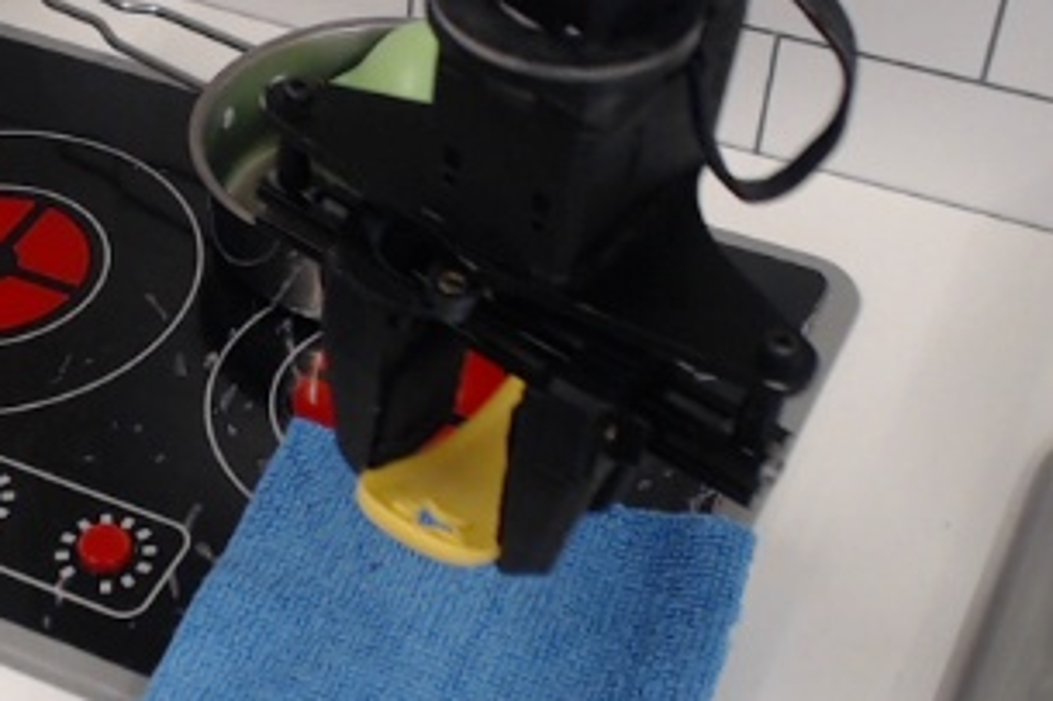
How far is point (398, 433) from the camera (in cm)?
38.5
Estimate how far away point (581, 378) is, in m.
0.332
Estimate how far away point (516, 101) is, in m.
0.306
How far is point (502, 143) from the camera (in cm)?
31.3
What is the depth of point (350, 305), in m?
0.354
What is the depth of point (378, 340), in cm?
35.5
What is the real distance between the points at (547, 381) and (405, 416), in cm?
5.1
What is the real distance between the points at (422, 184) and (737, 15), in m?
0.055
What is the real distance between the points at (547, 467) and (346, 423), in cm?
4.5
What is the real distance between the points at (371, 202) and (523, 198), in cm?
4.2
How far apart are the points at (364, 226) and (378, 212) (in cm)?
0.4
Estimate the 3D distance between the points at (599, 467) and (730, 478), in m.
0.021
